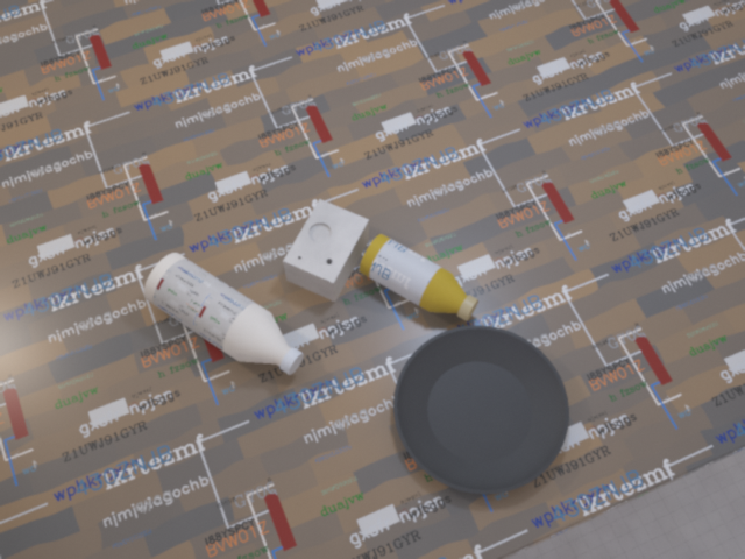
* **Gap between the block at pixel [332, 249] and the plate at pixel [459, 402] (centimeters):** 12.3 centimeters
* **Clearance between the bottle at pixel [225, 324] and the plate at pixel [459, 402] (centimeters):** 11.6 centimeters
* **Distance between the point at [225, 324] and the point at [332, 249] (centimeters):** 16.2 centimeters
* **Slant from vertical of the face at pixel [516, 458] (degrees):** 70°
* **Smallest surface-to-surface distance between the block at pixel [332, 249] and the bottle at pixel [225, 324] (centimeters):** 6.0 centimeters
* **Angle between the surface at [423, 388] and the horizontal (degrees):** 21°
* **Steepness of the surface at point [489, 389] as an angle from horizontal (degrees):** 0°
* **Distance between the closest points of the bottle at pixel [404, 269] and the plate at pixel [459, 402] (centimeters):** 0.6 centimeters
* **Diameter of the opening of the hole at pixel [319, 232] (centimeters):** 2.9 centimeters
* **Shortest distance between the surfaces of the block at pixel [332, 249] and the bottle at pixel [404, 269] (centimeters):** 1.4 centimeters
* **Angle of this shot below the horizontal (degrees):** 64°
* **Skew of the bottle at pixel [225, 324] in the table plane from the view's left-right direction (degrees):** 34°
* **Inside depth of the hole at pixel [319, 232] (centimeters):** 0.5 centimeters
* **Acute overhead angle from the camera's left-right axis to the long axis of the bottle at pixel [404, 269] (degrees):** 33°
